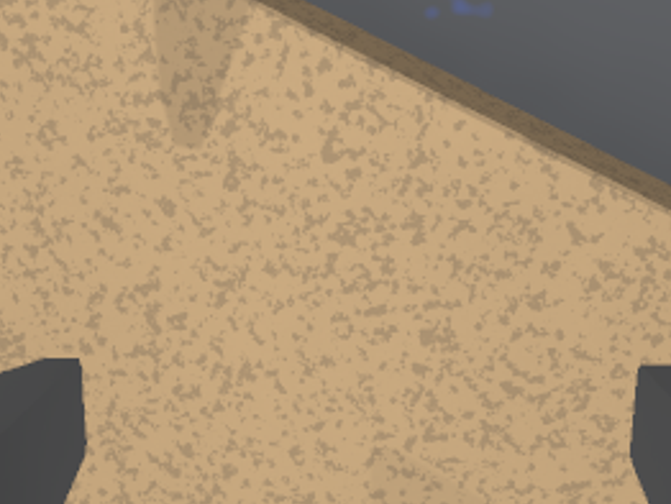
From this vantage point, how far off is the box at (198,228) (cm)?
approximately 14.2 centimetres
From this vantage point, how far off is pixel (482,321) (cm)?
approximately 14.0 centimetres
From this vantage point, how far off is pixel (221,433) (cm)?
approximately 15.4 centimetres
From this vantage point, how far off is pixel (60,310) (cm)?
approximately 15.1 centimetres
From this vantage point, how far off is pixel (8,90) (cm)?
approximately 13.8 centimetres
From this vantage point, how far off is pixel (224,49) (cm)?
approximately 13.1 centimetres
